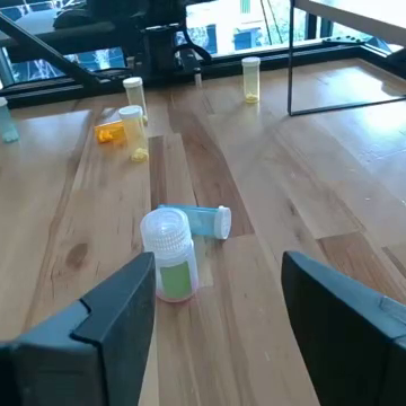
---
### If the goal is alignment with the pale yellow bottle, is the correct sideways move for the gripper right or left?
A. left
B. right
A. left

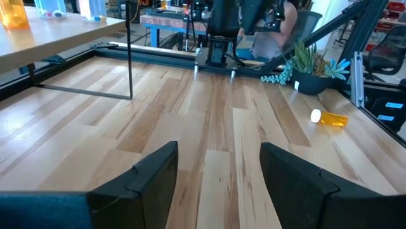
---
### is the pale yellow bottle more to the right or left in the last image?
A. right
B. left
A. right

